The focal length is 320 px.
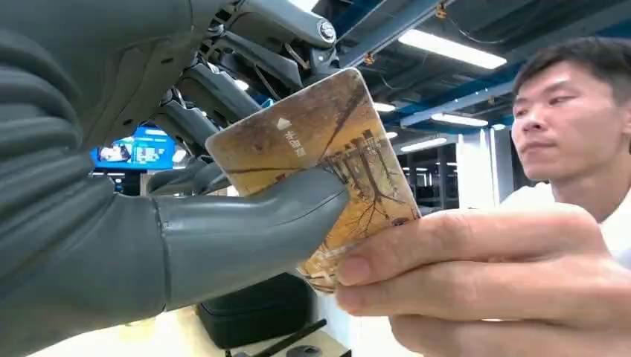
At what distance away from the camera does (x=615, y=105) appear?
0.454 metres

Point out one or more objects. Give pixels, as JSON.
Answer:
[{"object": "brown printed card", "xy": [320, 164]}]

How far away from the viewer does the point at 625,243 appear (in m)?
0.471

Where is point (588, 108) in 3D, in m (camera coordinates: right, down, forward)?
(0.396, -0.104, 0.462)

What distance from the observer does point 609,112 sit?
455mm

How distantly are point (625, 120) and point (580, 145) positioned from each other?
61mm

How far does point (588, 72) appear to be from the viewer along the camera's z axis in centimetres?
46.7

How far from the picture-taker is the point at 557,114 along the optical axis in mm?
484

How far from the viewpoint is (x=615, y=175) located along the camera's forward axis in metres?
0.479

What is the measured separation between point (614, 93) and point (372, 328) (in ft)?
1.611

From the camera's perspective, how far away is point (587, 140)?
46.9cm

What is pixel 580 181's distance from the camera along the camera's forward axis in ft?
1.624

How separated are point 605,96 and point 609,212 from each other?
0.180 meters

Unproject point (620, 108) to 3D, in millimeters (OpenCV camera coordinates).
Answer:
(433, -103, 453)
